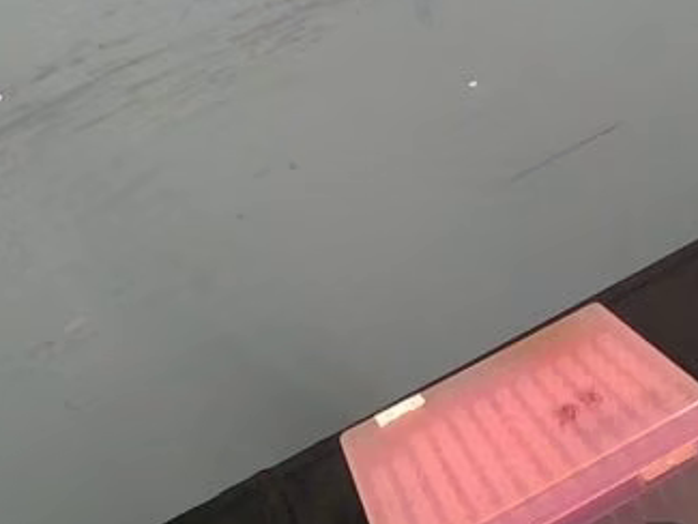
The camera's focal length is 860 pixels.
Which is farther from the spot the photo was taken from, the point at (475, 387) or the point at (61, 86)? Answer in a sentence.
Of the point at (475, 387) and the point at (61, 86), the more distant from the viewpoint is the point at (61, 86).
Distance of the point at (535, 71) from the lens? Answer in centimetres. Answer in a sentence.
In this image, the depth of the point at (535, 71) is roughly 63.7cm.
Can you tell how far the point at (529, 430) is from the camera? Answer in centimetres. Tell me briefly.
Measured from the camera, the point at (529, 430) is 29.6cm away.
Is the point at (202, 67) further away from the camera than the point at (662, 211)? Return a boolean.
false
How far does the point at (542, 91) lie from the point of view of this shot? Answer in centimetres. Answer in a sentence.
The z-distance from the camera to the point at (542, 91) is 64.2cm.
